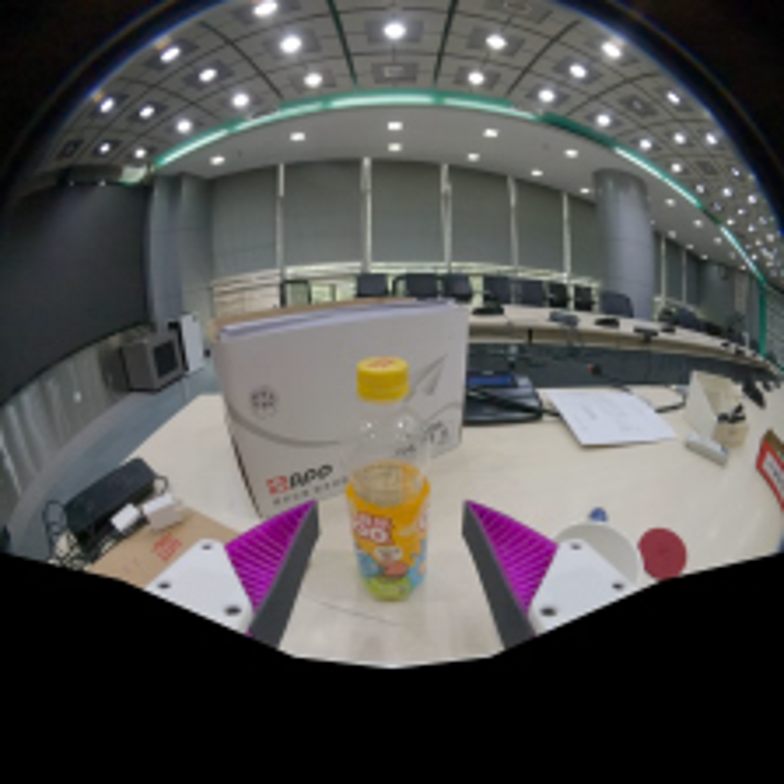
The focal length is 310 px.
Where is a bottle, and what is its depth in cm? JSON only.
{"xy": [386, 449], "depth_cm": 17.6}
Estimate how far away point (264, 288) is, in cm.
447.1
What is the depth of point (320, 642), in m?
0.185
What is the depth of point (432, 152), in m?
3.638
